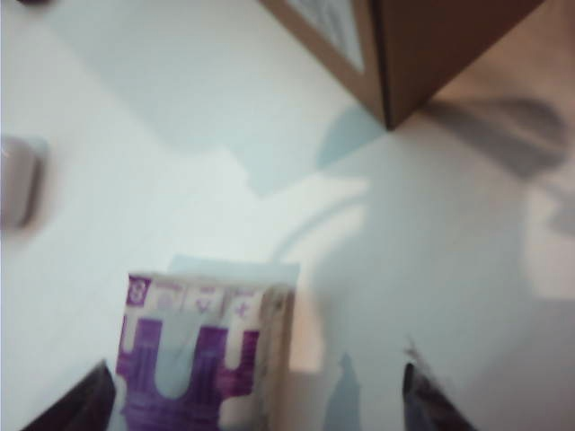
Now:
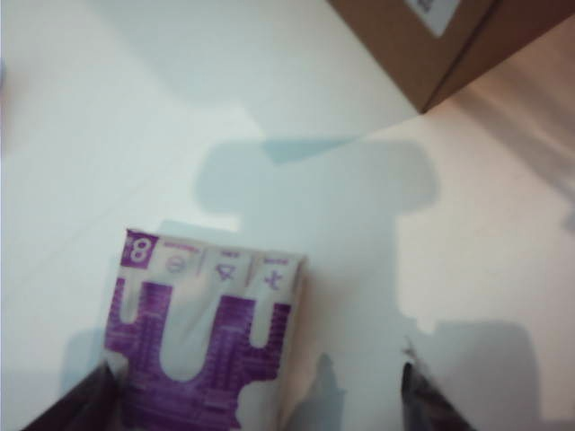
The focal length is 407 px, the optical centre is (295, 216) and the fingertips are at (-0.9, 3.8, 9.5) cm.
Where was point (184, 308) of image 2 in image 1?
[172, 338]
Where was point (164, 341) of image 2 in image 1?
[158, 366]
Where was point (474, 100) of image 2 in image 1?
[446, 107]
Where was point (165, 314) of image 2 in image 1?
[158, 344]
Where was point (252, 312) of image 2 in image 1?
[226, 339]
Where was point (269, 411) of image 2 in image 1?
[246, 421]
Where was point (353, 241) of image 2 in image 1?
[336, 259]
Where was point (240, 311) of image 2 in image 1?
[216, 338]
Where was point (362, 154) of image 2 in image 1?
[336, 177]
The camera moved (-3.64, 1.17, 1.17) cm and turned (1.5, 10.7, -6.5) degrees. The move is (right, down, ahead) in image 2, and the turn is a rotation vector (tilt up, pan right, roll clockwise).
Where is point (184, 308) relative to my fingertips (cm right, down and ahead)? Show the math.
Match in image 1: (172, 338)
Lens distortion: small
Without the rotation = (172, 338) rotated by (-1.5, -10.7, 6.5) degrees = (66, 340)
Parallax in x = 66 - 184 = -118 px
Pixels from centre = 66 - 295 = -229 px
Depth = (focal length * move right - pixels from centre * move ahead) / parallax = (407 * (-3.64) - (-229) * 1.17) / (-118) = (-1481.48 - (-267.93)) / (-118) = -1213.55 / (-118) = 10.3 cm
Right of the camera = (x - centre x) * depth / focal length = (184 - 295) * 10.3 / 407 = -2.8 cm
Down from the camera = (y - centre y) * depth / focal length = (308 - 216) * 10.3 / 407 = 2.3 cm
Offset = (right, down, depth) - fingertips = (-2.8, 2.3, 10.3) - (-0.9, 3.8, 9.5) = (-1.9, -1.5, 0.8) cm
Between the fingers? maybe
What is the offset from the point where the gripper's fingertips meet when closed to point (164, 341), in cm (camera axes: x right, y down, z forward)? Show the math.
Match in image 1: (158, 366)
Lens distortion: small
Without the rotation = (158, 366) rotated by (-1.5, -10.7, 6.5) degrees = (46, 370)
Parallax in x = 46 - 164 = -118 px
Pixels from centre = 46 - 295 = -249 px
Depth = (focal length * move right - pixels from centre * move ahead) / parallax = (407 * (-3.64) - (-249) * 1.17) / (-118) = (-1481.48 - (-291.33)) / (-118) = -1190.15 / (-118) = 10.1 cm
Right of the camera = (x - centre x) * depth / focal length = (164 - 295) * 10.1 / 407 = -3.3 cm
Down from the camera = (y - centre y) * depth / focal length = (341 - 216) * 10.1 / 407 = 3.1 cm
Offset = (right, down, depth) - fingertips = (-3.3, 3.1, 10.1) - (-0.9, 3.8, 9.5) = (-2.4, -0.7, 0.6) cm
Between the fingers? maybe
